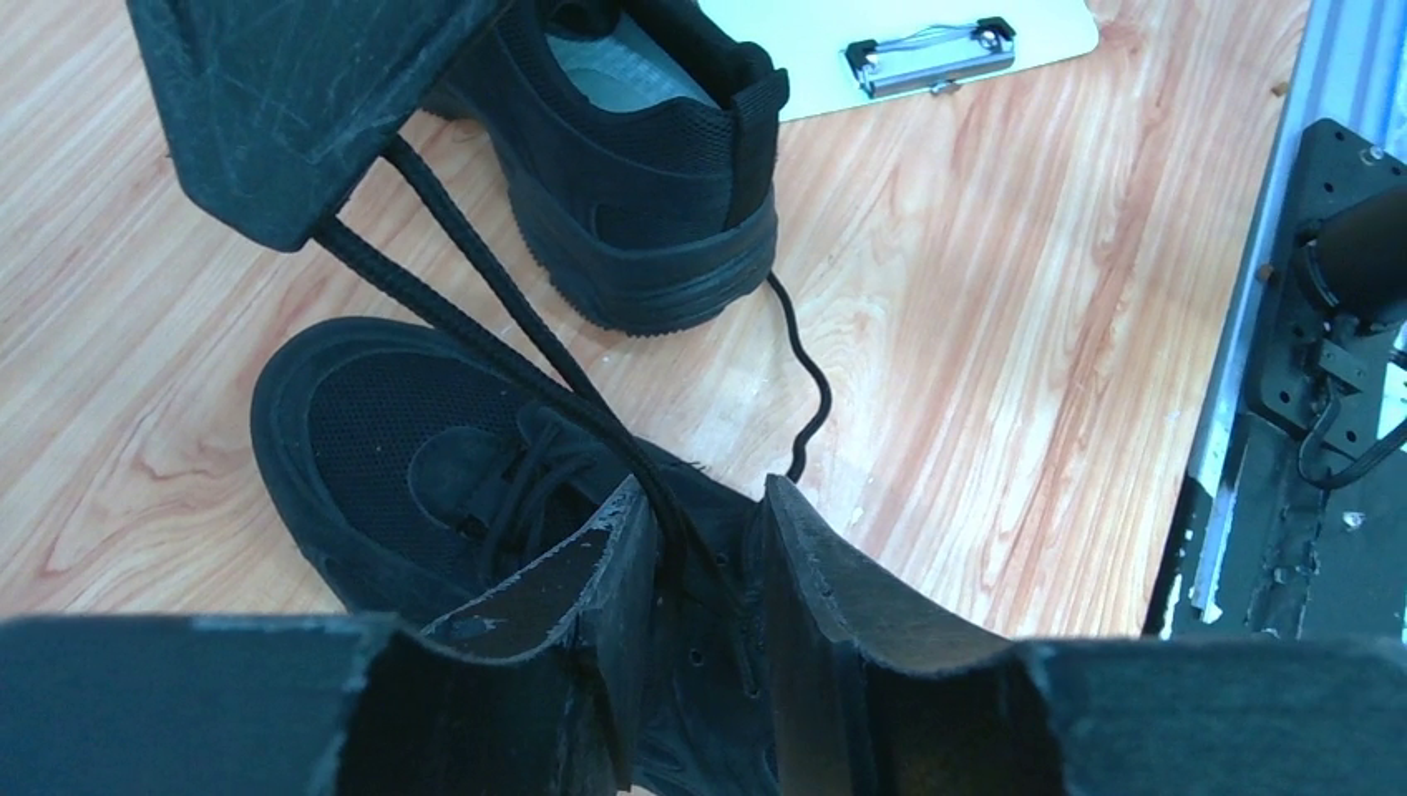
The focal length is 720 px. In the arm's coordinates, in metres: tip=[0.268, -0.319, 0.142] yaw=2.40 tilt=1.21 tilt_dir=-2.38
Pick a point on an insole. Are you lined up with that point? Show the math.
Insole: at (623, 70)
Going straight down, the gripper lands at: (648, 553)
Gap right in the picture ≈ -0.022 m
Gap up in the picture ≈ 0.149 m
Picture right, in the arm's axes = (cos(yaw), sin(yaw)) = (cos(2.40), sin(2.40)) = (-0.737, 0.675)
Picture up, in the arm's axes = (-sin(yaw), cos(yaw)) = (-0.675, -0.737)
Move = gap right × picture right + gap up × picture up = -0.022 × (-0.737, 0.675) + 0.149 × (-0.675, -0.737) = (-0.084, -0.125) m
New position = tip + move = (0.268, -0.319) + (-0.084, -0.125) = (0.184, -0.444) m
Distance to move = √((-0.084)² + (-0.125)²) = 0.151 m
Lined up (within 0.02 m)? 0.151 ≥ 0.02, so no
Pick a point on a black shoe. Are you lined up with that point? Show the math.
Black shoe: at (628, 199)
Going straight down, the gripper lands at: (648, 553)
Gap right in the picture ≈ -0.018 m
Gap up in the picture ≈ 0.101 m
Picture right, in the arm's axes = (cos(yaw), sin(yaw)) = (cos(2.40), sin(2.40)) = (-0.737, 0.675)
Picture up, in the arm's axes = (-sin(yaw), cos(yaw)) = (-0.675, -0.737)
Move = gap right × picture right + gap up × picture up = -0.018 × (-0.737, 0.675) + 0.101 × (-0.675, -0.737) = (-0.055, -0.087) m
New position = tip + move = (0.268, -0.319) + (-0.055, -0.087) = (0.213, -0.406) m
Distance to move = √((-0.055)² + (-0.087)²) = 0.103 m
Lined up (within 0.02 m)? 0.103 ≥ 0.02, so no
